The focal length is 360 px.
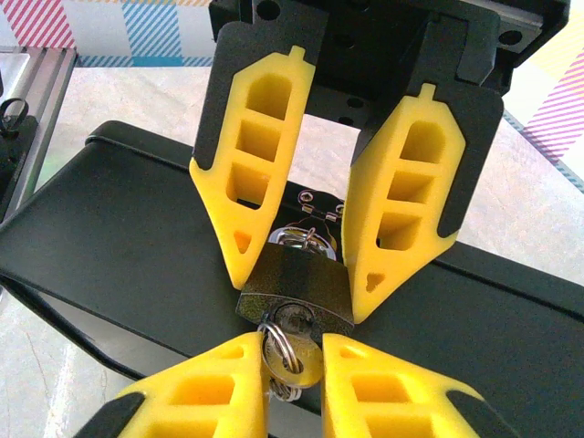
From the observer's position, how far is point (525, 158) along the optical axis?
54.4cm

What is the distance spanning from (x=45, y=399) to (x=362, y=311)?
281 mm

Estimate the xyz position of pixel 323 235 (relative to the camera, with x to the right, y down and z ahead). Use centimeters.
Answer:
(1.5, 0.7, 15.2)

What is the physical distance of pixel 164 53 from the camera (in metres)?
0.65

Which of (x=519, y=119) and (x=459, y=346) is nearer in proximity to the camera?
(x=459, y=346)

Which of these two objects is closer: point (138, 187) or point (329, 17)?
point (329, 17)

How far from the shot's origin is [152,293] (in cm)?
13.2

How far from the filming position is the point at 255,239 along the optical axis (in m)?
0.10

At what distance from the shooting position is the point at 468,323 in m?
0.14

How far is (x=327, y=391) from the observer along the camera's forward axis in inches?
2.59

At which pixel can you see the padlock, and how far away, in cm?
(301,281), 10.1 cm

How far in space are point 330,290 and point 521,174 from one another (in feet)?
1.75

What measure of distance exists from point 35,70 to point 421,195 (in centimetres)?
66.5

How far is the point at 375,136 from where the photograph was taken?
117 mm

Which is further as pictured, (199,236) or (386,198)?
(199,236)

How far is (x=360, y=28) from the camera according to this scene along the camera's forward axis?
4.06 inches

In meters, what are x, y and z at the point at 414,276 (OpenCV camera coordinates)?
(0.055, 0.024, 0.156)

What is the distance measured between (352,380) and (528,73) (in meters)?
0.71
